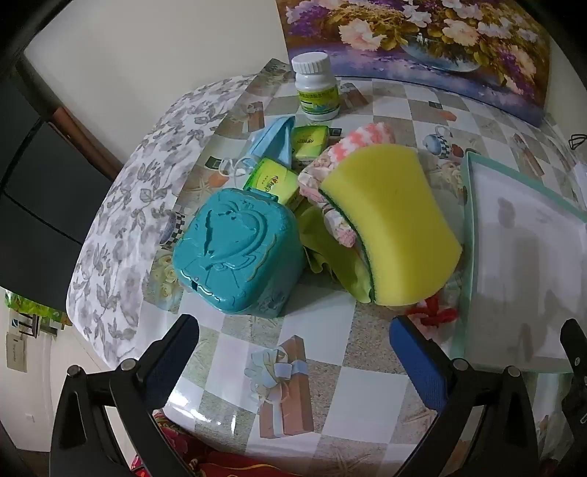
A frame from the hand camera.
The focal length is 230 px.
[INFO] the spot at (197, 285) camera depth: 144 millimeters
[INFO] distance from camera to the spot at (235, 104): 340 millimeters
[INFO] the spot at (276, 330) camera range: 203 millimeters
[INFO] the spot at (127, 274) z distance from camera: 278 millimeters
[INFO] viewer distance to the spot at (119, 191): 380 millimeters
